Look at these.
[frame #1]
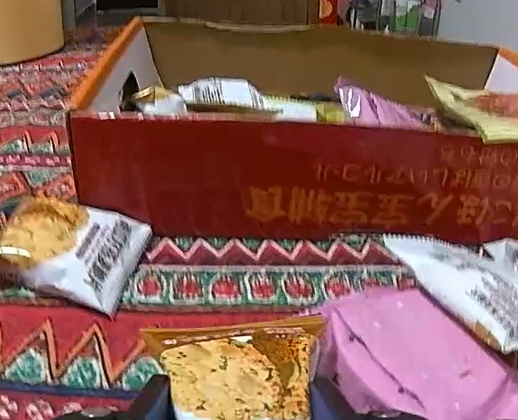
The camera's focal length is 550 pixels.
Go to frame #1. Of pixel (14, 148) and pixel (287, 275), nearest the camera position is pixel (287, 275).
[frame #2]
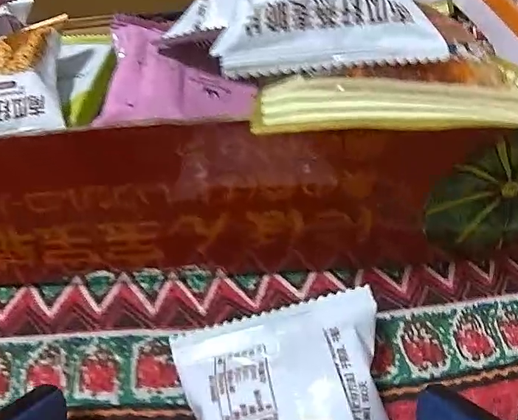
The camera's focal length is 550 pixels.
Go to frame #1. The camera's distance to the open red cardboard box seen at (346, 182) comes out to 27.0 centimetres.
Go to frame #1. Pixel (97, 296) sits 23.0 centimetres from the camera.
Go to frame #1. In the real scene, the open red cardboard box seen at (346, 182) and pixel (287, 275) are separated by 5.4 centimetres, point to point.
